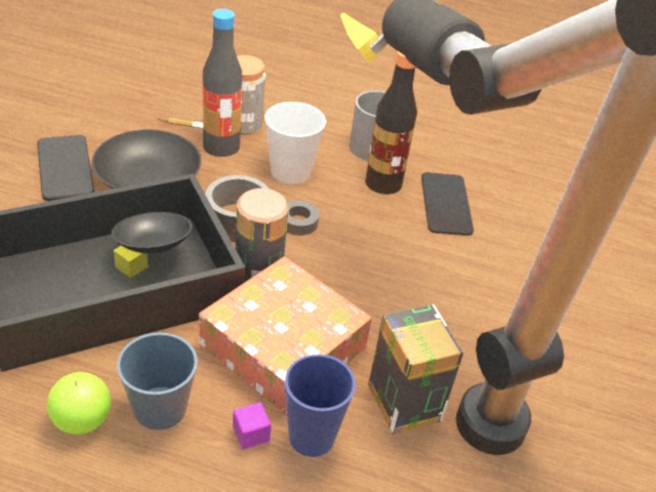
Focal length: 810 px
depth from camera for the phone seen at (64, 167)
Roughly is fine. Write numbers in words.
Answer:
one hundred twenty-two centimetres
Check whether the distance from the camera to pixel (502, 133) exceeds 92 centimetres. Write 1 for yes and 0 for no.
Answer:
1
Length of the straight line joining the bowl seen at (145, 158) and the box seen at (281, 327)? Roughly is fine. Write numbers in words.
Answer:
forty-five centimetres
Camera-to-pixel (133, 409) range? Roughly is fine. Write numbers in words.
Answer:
eighty-nine centimetres
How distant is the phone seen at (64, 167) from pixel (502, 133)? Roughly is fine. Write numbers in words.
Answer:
seventy-four centimetres
